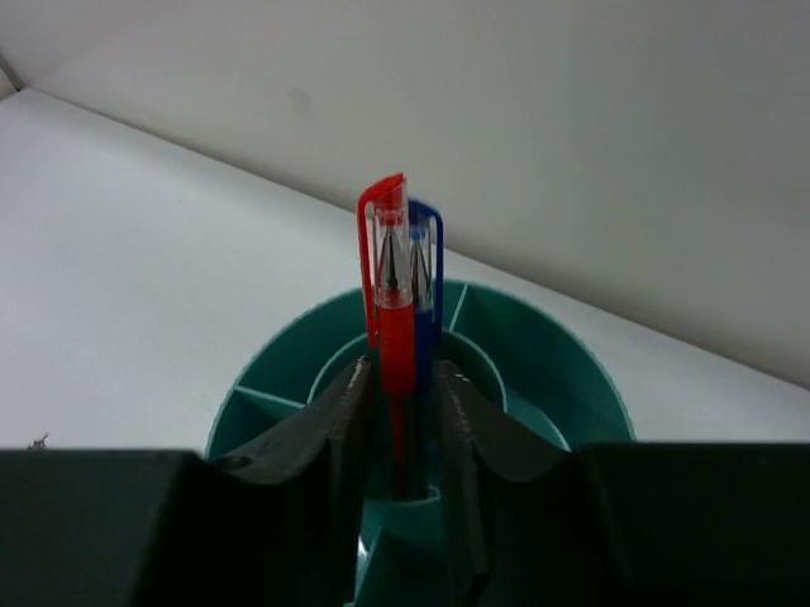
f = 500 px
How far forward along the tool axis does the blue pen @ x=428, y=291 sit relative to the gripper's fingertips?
Roughly 8 mm.
